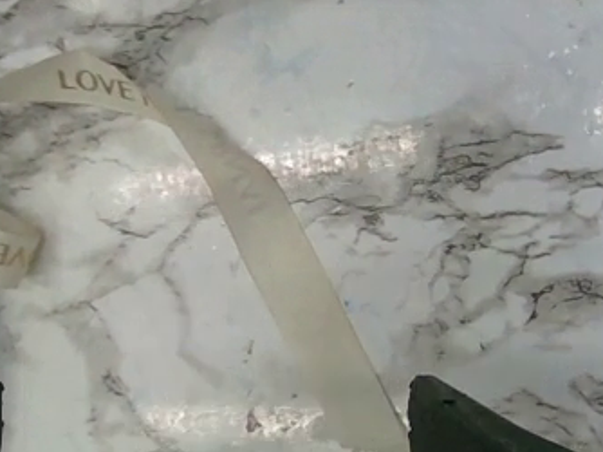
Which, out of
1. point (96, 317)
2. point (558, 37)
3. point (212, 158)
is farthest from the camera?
point (96, 317)

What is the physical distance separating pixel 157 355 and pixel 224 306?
4.0 cm

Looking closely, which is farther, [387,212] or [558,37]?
[387,212]

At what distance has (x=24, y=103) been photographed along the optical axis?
1.048ft

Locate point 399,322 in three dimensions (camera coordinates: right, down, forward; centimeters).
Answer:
(3.6, 3.6, 26.2)

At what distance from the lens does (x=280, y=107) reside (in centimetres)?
27.7

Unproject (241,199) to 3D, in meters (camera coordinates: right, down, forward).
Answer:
(-0.024, -0.010, 0.283)

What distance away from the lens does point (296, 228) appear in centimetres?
27.5

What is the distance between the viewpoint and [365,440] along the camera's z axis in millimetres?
268

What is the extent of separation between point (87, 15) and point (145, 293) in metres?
0.12

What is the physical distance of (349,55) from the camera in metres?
0.27

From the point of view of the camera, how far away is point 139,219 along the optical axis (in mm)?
300

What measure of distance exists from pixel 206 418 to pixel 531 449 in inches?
8.24

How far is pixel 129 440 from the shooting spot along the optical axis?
305 mm

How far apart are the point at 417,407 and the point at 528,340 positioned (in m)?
0.12

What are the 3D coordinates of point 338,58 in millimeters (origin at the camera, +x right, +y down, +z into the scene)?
(13, -60, 269)

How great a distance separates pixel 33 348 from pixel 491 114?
0.22 metres

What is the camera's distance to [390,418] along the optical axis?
0.867 ft

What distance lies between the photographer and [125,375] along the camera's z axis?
0.999 ft

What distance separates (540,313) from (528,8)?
0.10 m

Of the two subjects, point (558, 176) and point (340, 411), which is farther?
point (340, 411)

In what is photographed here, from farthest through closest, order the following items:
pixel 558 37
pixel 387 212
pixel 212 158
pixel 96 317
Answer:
pixel 96 317 > pixel 212 158 > pixel 387 212 > pixel 558 37

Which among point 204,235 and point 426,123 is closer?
point 426,123
